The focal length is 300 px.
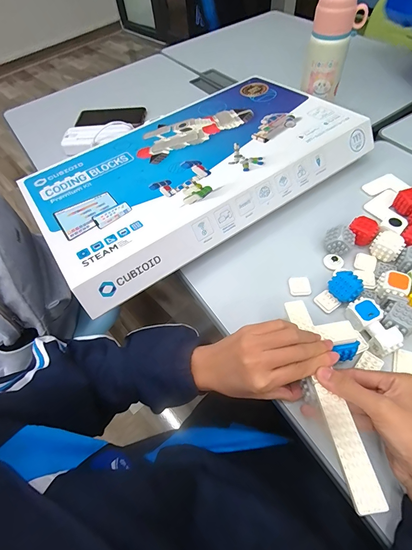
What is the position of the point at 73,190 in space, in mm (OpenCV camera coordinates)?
(-219, -140, 500)

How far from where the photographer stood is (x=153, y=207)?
1.475ft

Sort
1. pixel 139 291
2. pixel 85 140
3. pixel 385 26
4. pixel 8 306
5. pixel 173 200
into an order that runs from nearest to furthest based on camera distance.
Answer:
pixel 139 291, pixel 173 200, pixel 8 306, pixel 85 140, pixel 385 26

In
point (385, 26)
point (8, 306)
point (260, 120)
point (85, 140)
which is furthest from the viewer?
point (385, 26)

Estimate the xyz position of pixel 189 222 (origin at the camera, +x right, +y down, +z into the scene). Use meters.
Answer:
(-0.023, -0.072, 0.420)

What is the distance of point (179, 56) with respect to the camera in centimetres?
100.7

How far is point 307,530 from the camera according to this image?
0.344 m

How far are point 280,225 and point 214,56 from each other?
0.918 m

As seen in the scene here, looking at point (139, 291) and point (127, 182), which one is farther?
point (127, 182)

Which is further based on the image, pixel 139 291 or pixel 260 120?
pixel 260 120

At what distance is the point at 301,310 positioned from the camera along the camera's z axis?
367 mm

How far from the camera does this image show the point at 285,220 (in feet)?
1.644

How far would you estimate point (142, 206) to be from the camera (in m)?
0.454

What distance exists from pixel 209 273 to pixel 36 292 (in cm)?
32.3

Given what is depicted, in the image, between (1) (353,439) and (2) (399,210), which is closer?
(1) (353,439)

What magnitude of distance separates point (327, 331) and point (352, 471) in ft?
0.435

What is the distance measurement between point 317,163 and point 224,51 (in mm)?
877

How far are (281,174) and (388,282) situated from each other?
0.217m

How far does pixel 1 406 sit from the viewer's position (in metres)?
0.250

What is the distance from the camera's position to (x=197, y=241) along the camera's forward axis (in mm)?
432

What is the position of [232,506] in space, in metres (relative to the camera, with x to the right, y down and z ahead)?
(0.029, 0.255, 0.333)

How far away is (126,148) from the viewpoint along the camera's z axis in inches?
21.84

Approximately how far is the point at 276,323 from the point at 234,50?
3.891ft
